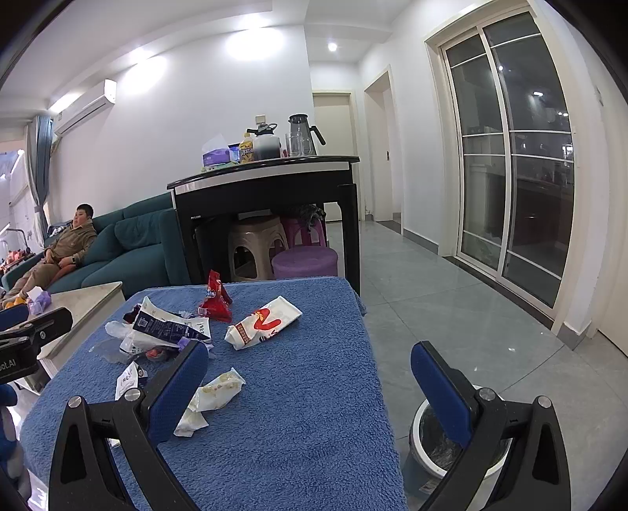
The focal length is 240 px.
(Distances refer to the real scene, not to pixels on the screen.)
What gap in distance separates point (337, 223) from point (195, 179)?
2691 mm

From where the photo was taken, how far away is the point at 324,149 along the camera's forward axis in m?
3.076

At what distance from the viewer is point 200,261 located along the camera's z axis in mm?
1006

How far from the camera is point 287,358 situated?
32.9cm

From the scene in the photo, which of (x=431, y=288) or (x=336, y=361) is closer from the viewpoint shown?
(x=336, y=361)

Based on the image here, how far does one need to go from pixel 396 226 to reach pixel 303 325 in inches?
115.28

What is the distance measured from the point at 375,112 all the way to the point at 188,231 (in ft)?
10.238

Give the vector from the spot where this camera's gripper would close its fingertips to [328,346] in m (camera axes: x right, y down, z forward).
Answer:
(0.026, 0.071, 0.217)

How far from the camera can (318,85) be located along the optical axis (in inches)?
103.47

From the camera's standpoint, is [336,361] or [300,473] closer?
[300,473]

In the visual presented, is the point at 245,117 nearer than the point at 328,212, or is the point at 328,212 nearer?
the point at 245,117

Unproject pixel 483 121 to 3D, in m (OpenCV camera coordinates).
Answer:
(1.248, -1.093, 1.139)

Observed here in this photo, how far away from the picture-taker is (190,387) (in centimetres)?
8.9

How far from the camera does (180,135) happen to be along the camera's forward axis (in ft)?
5.473

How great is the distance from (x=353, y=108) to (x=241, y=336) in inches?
139.86

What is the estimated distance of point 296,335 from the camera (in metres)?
0.378

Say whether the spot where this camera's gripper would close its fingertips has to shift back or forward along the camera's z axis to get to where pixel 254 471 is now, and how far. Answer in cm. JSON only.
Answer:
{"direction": "forward", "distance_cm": 4.0}

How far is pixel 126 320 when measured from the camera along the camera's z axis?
1.114 ft

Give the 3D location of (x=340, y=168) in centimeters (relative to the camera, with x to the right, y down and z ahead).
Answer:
(11.4, -40.3, 85.9)

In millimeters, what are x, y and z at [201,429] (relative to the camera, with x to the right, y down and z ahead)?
(-125, 179, 213)

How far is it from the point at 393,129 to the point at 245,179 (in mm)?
2870

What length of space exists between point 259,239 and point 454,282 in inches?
50.61

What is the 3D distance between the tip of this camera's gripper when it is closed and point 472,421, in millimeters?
92

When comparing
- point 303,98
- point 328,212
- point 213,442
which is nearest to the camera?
point 213,442

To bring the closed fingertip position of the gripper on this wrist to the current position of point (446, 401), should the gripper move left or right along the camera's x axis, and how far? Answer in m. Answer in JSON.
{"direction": "right", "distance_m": 0.051}

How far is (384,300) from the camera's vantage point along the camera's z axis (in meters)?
1.338

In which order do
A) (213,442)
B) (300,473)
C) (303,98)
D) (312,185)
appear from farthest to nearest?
(303,98) → (312,185) → (213,442) → (300,473)
